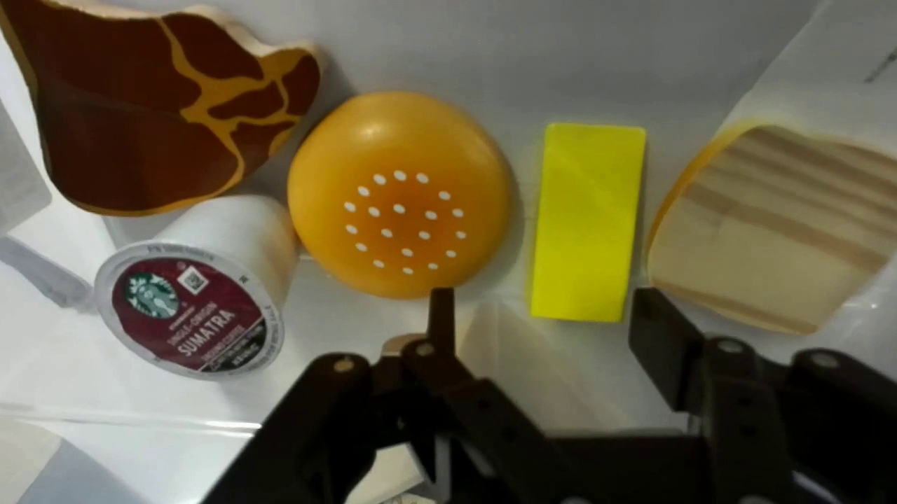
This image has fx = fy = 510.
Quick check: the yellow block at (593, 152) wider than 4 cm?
no
